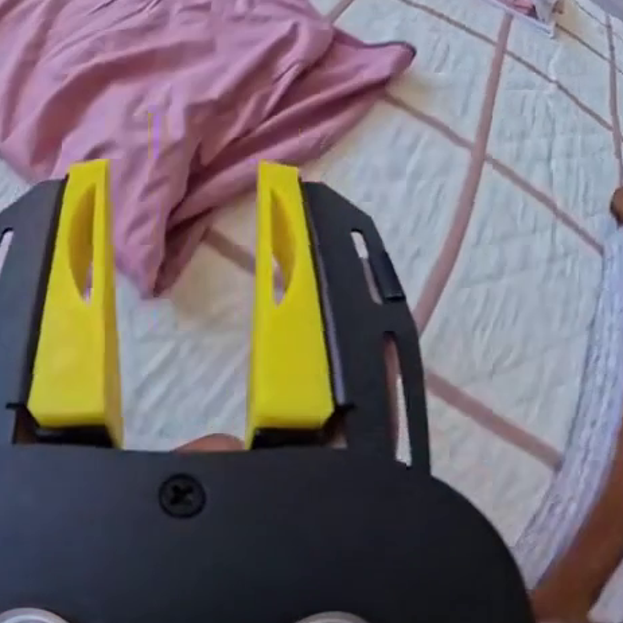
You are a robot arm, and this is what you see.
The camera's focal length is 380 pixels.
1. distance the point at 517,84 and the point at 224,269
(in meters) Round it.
They're about 0.36 m apart.
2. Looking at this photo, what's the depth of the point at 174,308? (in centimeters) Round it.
21 cm.
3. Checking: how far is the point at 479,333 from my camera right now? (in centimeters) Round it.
Around 24 cm.
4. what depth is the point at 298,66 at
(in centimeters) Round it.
I'd estimate 26 cm.
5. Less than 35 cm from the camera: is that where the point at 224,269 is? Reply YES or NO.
YES
